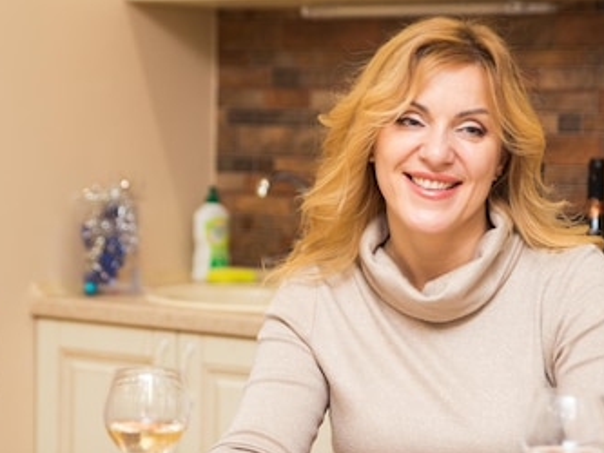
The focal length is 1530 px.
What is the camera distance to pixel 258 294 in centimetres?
386

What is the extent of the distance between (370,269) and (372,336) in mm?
98

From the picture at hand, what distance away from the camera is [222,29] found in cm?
423

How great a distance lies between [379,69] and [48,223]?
5.43ft

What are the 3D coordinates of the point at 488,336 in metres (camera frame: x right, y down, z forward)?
(0.27, 0.16, 2.18)

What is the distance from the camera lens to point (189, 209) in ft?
13.7

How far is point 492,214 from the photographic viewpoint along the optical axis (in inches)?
89.9

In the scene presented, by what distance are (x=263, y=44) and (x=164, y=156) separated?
0.41 m

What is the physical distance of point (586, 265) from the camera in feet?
7.09

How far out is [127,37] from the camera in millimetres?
3935

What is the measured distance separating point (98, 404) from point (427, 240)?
5.06ft

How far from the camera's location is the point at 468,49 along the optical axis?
7.36 ft

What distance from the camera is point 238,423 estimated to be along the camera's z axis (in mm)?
2082

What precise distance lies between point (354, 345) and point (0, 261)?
157cm

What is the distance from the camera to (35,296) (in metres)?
3.67

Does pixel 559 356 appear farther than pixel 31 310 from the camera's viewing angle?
No

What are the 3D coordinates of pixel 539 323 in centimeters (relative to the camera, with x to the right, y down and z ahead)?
(33, 14, 215)

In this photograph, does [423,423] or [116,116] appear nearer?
[423,423]

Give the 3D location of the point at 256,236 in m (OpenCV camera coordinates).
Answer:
(-0.12, 0.03, 4.19)

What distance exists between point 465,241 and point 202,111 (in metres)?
2.05

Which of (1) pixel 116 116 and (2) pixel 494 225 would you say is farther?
(1) pixel 116 116
